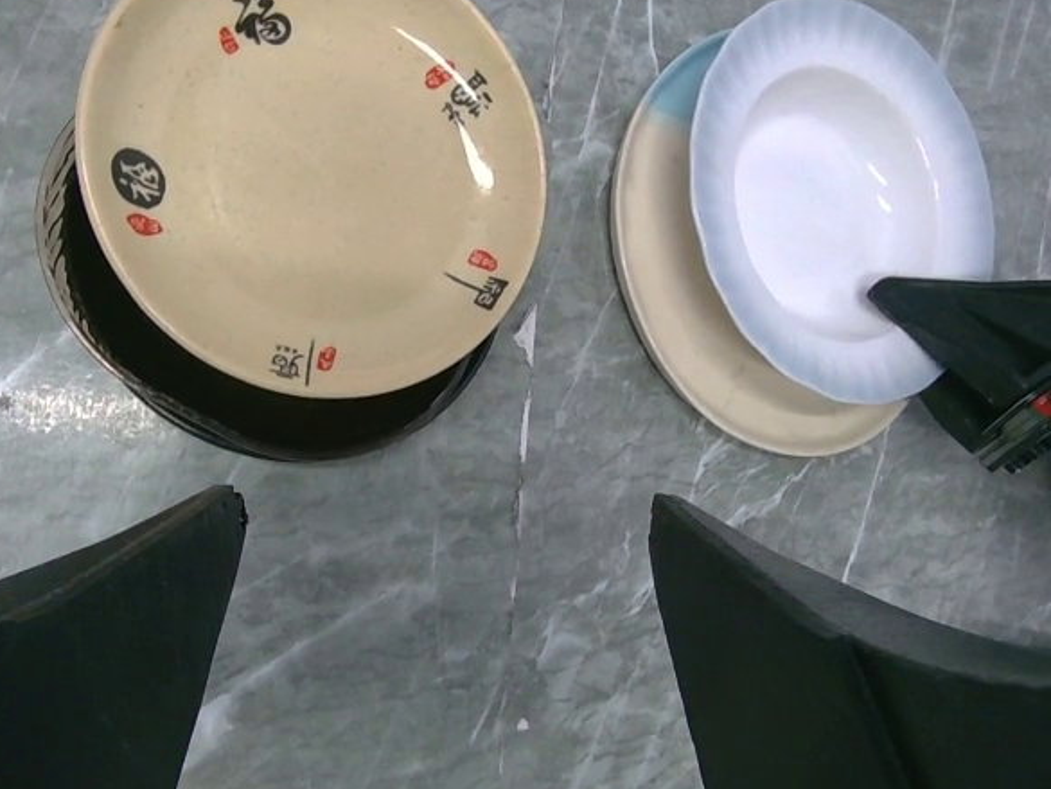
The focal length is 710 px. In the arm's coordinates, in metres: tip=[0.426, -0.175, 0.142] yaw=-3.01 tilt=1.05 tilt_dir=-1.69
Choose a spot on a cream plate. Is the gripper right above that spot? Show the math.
Cream plate: at (309, 162)
Where the gripper would land: (328, 503)
Offset right in the picture ~ -0.017 m
Offset up in the picture ~ 0.118 m
Picture right, in the arm's axes = (cos(yaw), sin(yaw)) = (cos(-3.01), sin(-3.01)) = (-0.991, -0.131)
Picture up, in the arm's axes = (-sin(yaw), cos(yaw)) = (0.131, -0.991)
Move = offset right * picture right + offset up * picture up = -0.017 * (-0.991, -0.131) + 0.118 * (0.131, -0.991) = (0.032, -0.115) m
Goal = tip + move = (0.426, -0.175) + (0.032, -0.115) = (0.458, -0.290) m
Distance to move = sqrt(0.032**2 + (-0.115)**2) = 0.119 m
Lined up (within 0.02 m)? 0.119 >= 0.02, so no
